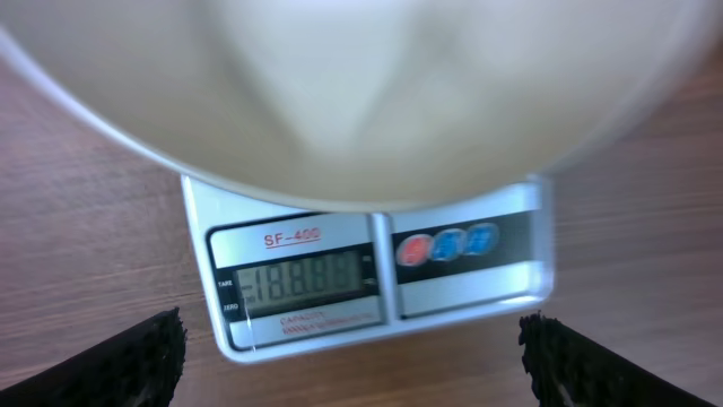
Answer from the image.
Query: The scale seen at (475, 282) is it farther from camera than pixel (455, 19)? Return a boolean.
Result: True
